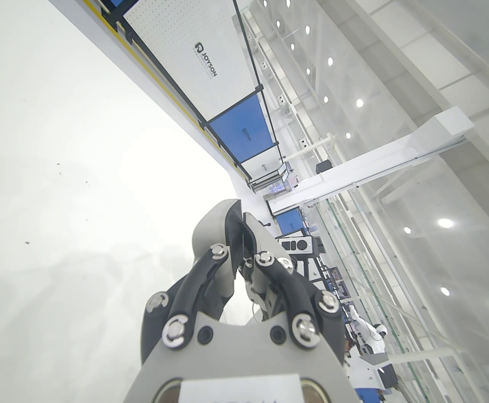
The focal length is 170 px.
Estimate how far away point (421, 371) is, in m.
3.593
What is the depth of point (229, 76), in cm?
172.8
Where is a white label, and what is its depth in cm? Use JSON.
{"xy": [272, 388], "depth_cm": 4.8}
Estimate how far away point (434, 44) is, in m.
2.494
